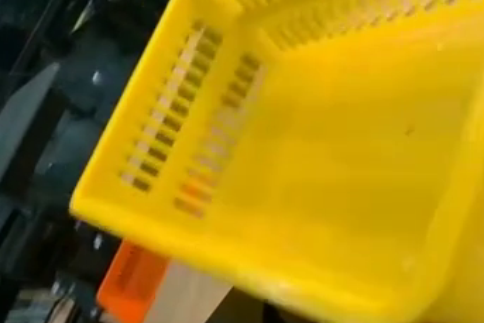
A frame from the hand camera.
In this wrist-cam shot, is the orange basket located at (x=131, y=282) on the left or the right side of the fingers? Answer: left
Determine the displacement, expressed in the gripper frame, that brings the fingertips to the yellow basket located at (x=335, y=157). In centimetres, please. A rough figure will do. Just the number. Count left and down and forward as positive. Answer: (-3, -2, +7)
Tell me whether the jaws would still fall short of the orange basket located at (x=131, y=282) once pushed 50 centimetres along their axis. Answer: no
